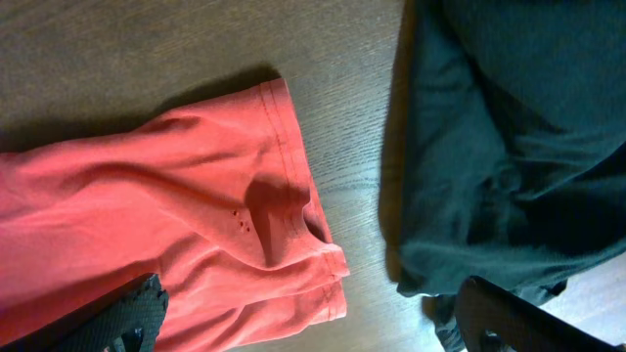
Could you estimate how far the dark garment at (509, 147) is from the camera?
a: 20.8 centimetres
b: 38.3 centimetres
a
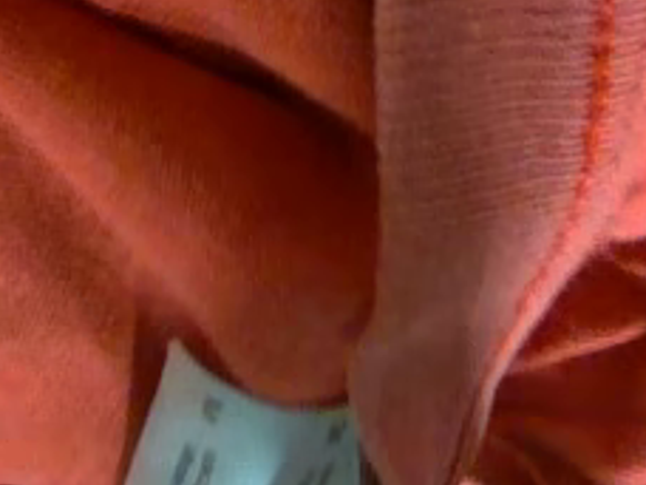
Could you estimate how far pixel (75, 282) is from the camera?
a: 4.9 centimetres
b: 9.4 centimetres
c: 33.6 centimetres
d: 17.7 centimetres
b
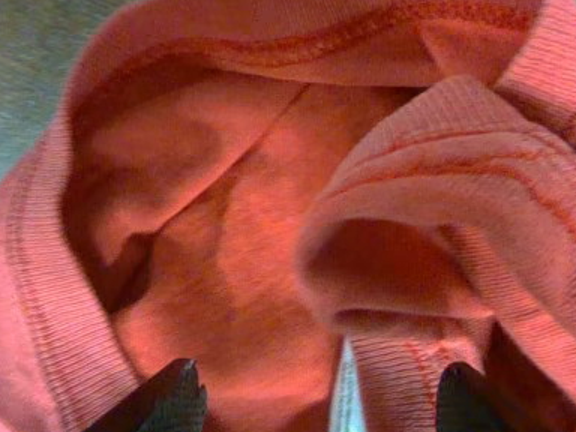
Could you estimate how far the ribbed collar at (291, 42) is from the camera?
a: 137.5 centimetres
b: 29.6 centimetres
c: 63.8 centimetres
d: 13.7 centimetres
d
